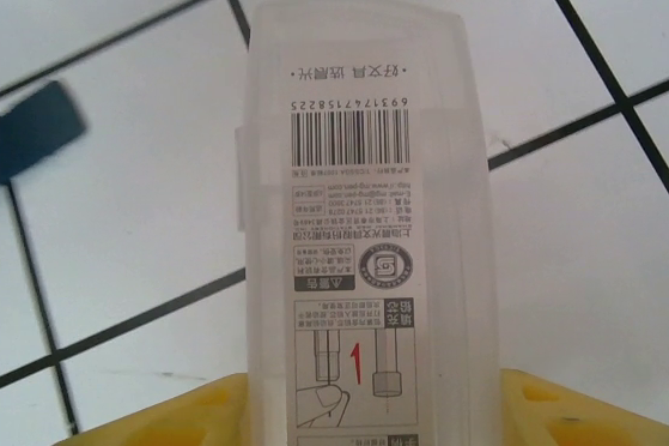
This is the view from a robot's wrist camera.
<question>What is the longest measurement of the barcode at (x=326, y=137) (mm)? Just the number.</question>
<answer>19</answer>
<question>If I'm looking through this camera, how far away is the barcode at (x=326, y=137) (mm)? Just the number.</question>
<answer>77</answer>
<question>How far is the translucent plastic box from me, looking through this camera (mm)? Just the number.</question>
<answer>75</answer>
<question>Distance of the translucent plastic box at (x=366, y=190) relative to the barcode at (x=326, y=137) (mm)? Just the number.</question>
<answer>11</answer>
